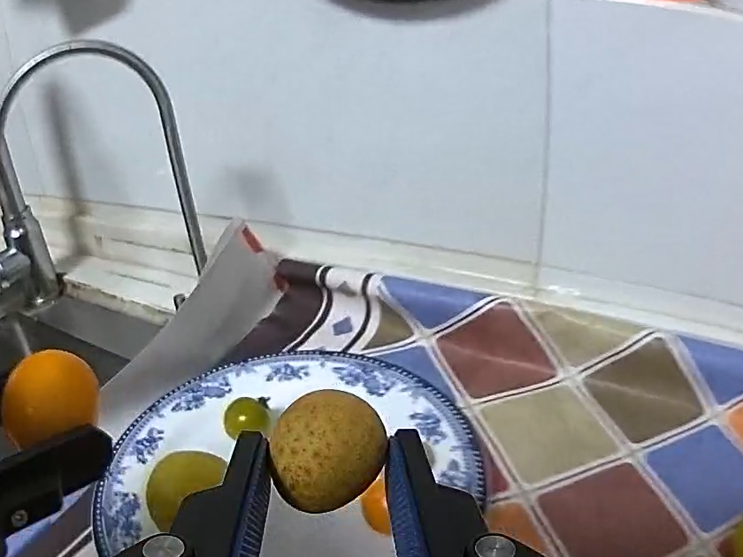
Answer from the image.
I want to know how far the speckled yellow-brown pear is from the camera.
From the viewpoint of this photo, the speckled yellow-brown pear is 4.4 inches away.
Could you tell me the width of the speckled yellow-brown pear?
The width of the speckled yellow-brown pear is 1.1 inches.
